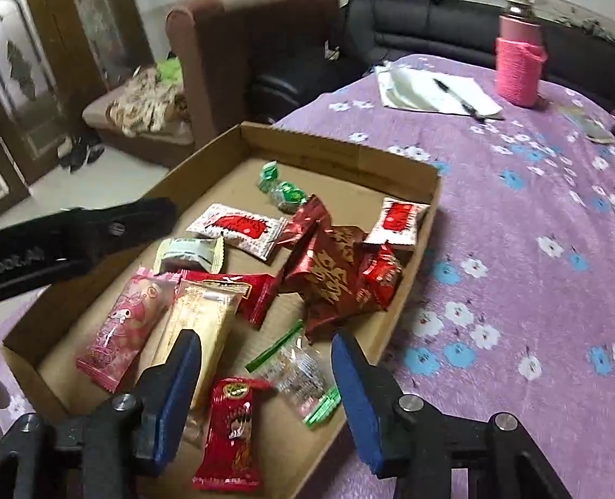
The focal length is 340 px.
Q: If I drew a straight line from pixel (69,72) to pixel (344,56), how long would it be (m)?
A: About 2.33 meters apart.
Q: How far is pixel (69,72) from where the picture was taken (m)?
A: Roughly 2.01 meters from the viewpoint.
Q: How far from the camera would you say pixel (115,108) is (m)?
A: About 1.71 meters.
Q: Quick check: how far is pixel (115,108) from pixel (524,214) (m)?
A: Estimated: 2.18 meters.
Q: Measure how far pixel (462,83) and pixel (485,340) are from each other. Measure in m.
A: Looks like 0.47 meters.
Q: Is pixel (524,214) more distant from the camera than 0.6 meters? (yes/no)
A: no
